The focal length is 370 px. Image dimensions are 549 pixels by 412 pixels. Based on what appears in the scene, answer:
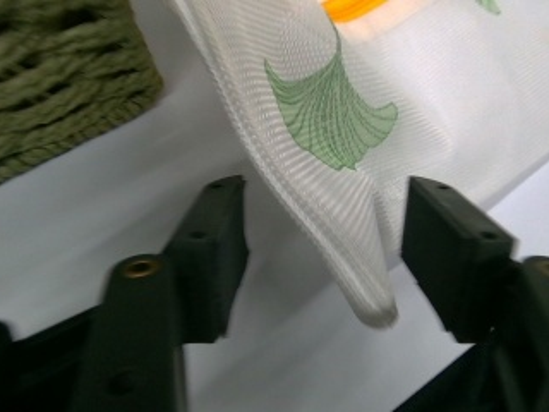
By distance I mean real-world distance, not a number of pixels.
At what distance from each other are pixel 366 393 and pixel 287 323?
0.04m

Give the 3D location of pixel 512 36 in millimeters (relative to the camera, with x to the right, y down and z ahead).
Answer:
(102, -73, 152)

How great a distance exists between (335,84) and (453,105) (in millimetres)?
50

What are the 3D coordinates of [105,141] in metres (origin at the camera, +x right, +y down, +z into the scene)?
(-0.055, -0.021, 0.126)

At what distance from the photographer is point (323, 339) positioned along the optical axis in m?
0.12

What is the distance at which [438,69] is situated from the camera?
0.14m

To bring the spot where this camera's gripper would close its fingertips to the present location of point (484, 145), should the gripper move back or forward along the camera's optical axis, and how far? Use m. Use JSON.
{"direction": "forward", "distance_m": 0.030}

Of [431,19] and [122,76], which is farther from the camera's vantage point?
[431,19]

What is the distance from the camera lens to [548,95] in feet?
0.49

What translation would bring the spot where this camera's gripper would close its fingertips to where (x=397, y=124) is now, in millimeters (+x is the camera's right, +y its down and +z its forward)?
(25, -30, 16)

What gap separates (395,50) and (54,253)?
0.14 meters

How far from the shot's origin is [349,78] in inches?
4.90

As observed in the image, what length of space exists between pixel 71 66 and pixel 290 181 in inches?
2.37

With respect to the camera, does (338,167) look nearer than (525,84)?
Yes

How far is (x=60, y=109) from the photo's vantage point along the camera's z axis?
4.02 inches

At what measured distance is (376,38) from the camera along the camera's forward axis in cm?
13.6

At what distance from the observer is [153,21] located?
135 mm

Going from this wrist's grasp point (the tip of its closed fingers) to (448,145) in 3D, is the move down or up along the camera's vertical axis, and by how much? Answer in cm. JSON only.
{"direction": "up", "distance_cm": 2.4}

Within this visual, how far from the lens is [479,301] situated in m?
0.07

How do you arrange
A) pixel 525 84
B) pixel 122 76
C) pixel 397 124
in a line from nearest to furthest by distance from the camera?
pixel 122 76
pixel 397 124
pixel 525 84

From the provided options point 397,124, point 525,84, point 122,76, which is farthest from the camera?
point 525,84

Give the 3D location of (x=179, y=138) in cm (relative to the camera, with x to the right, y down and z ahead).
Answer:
(-3.2, -2.3, 13.0)

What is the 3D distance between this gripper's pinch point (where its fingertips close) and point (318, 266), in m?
0.03

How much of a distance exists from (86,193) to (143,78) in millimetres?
42

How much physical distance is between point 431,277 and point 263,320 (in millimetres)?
59

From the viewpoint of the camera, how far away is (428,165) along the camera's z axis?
4.97 inches

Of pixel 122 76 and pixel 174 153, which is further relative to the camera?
pixel 174 153
